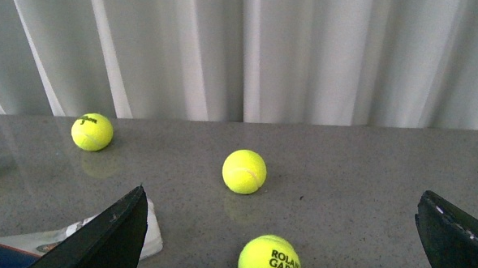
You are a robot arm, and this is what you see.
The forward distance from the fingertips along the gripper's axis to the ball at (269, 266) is 5 in.
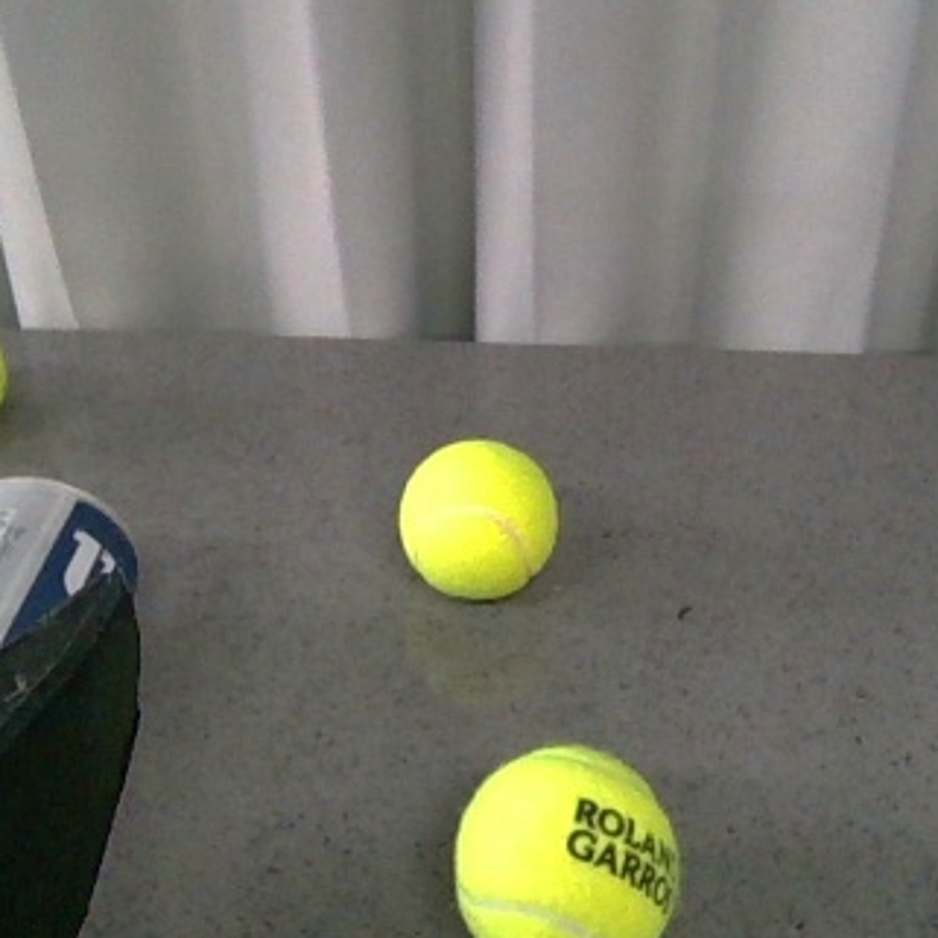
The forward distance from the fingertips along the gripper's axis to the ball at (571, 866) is 5 in.
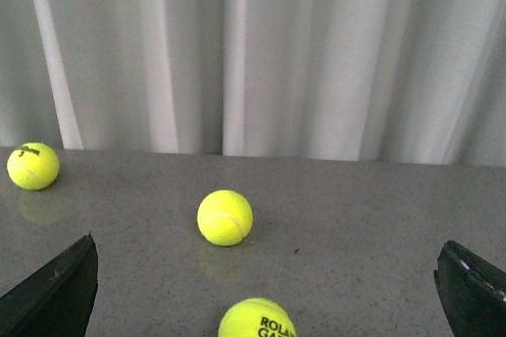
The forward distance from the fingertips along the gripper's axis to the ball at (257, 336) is 5 in.
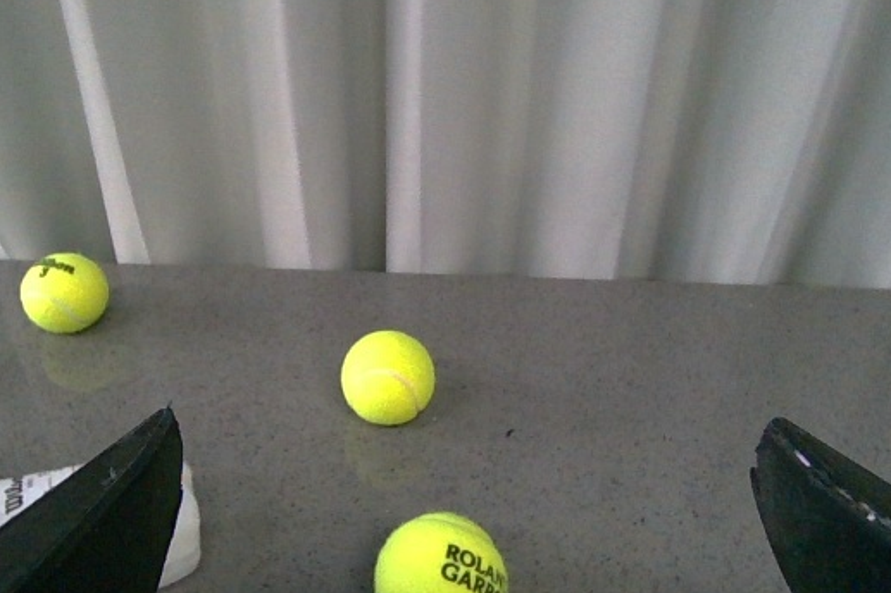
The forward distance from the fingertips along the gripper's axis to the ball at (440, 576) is 5 in.
